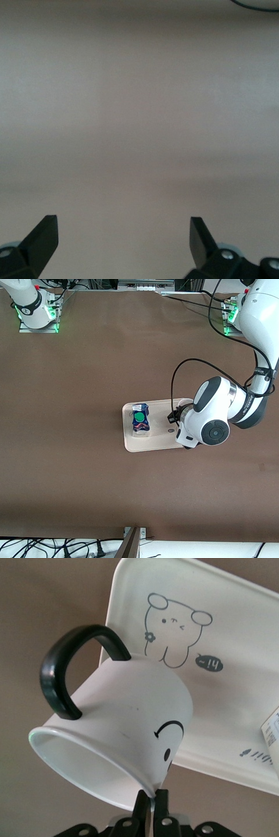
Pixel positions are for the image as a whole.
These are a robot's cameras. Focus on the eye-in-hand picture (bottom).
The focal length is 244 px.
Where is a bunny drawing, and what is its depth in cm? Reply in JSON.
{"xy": [170, 629], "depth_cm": 22.5}
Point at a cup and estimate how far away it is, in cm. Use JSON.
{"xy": [113, 737], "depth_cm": 13.5}
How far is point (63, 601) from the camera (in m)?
0.221
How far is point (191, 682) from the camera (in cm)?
25.5
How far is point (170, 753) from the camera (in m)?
0.171
